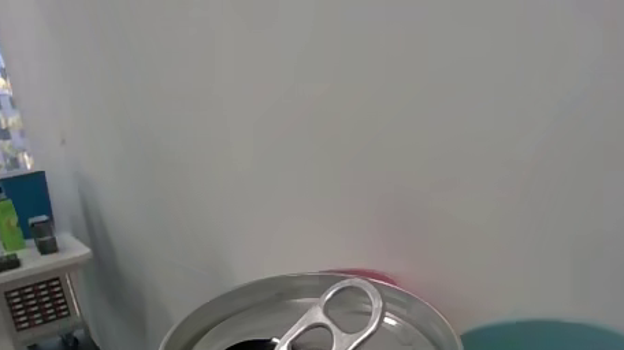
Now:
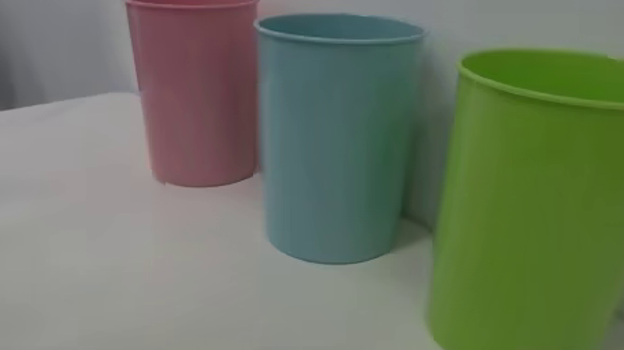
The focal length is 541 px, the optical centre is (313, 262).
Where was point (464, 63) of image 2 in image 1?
out of view
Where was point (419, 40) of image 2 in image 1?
out of view
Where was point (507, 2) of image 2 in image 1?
out of view
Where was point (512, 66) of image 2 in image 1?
out of view
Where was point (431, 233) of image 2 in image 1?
out of view
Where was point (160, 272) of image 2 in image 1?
out of view
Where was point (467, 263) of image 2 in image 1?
out of view
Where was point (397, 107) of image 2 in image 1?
out of view
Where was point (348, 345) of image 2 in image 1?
out of view
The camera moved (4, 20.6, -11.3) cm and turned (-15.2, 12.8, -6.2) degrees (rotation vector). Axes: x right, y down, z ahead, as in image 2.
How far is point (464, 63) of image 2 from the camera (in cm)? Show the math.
Same point in image 1: out of view, so can't triangulate
Depth by eye ≈ 39.1 cm
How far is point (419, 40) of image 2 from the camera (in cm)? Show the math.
Same point in image 1: out of view, so can't triangulate
Depth by eye ≈ 47.2 cm
